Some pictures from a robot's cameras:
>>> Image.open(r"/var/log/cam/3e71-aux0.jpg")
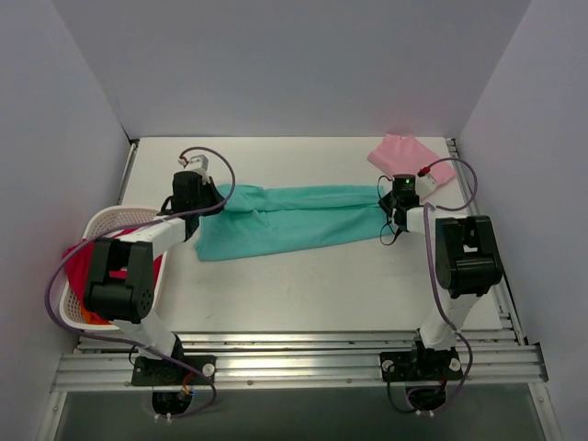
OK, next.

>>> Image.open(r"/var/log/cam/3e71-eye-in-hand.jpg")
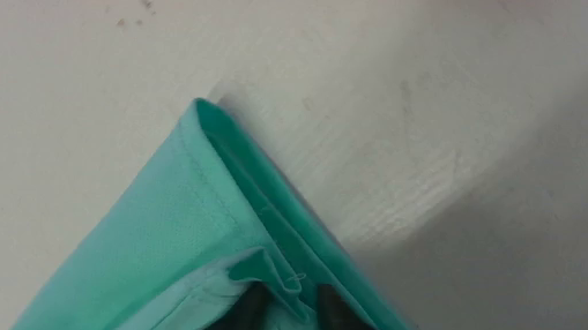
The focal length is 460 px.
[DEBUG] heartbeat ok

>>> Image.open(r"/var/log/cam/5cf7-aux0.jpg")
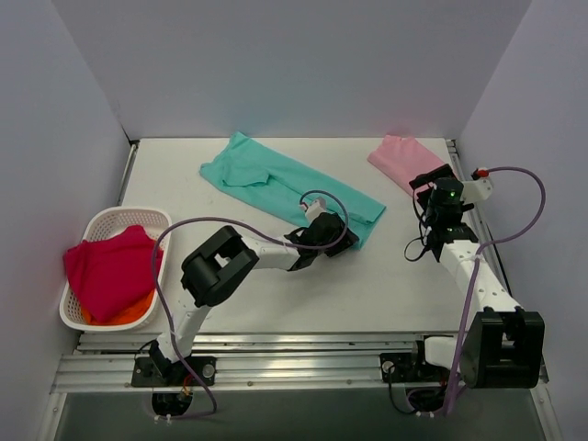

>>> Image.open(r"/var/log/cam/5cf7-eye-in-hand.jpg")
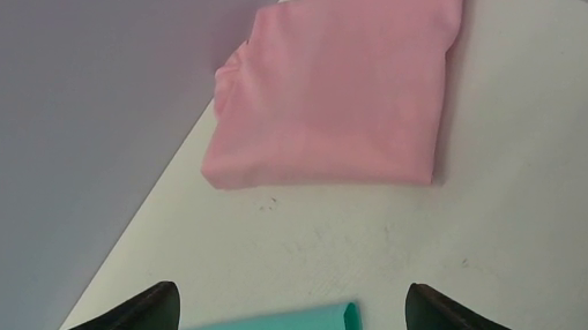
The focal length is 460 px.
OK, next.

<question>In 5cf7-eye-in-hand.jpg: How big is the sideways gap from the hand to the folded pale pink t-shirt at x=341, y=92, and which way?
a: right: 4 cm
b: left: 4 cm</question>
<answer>a: right: 4 cm</answer>
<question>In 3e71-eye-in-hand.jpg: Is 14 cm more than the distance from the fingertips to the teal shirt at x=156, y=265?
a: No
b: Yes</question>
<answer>b: Yes</answer>
